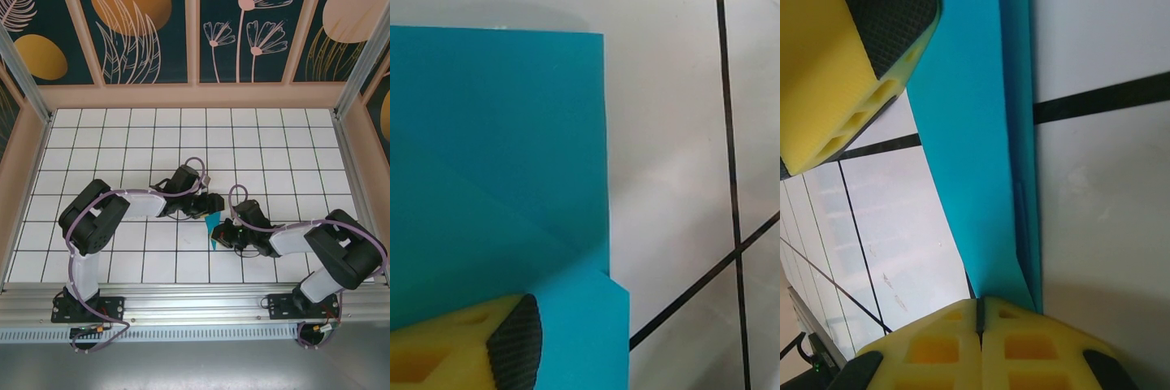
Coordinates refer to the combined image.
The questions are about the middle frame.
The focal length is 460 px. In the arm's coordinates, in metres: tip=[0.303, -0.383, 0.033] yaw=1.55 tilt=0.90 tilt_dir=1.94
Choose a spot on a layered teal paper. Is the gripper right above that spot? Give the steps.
Layered teal paper: pixel (436, 168)
Going straight down, the gripper lands at: (590, 283)
Offset right in the image: about -0.033 m
Offset up in the image: about 0.033 m
Image right, in the arm's axes = (cos(yaw), sin(yaw)) = (cos(1.55), sin(1.55)) = (0.021, 1.000)
Image up, in the arm's axes = (-sin(yaw), cos(yaw)) = (-1.000, 0.021)
Move = offset right * image right + offset up * image up = -0.033 * (0.021, 1.000) + 0.033 * (-1.000, 0.021) = (-0.034, -0.032) m
New position = tip + move = (0.303, -0.383) + (-0.034, -0.032) = (0.269, -0.415) m
Distance to move = sqrt((-0.034)^2 + (-0.032)^2) = 0.047 m
Lined up (within 0.02 m)? 0.047 >= 0.02, so no
